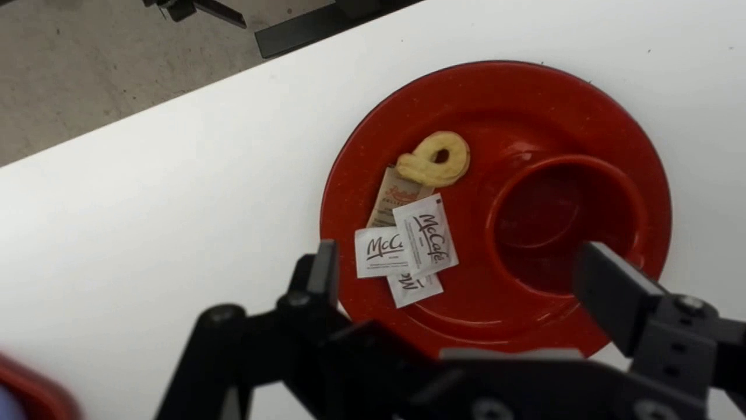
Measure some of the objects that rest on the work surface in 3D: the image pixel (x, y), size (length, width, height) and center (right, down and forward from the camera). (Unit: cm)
- red chip and dip plate: [558, 164]; [24.5, 21.9, 9.0]; [8.1, 1.1, 30.4] cm
- red container: [540, 207]; [8.9, 8.7, 8.9]; [11.9, 0.2, 29.7] cm

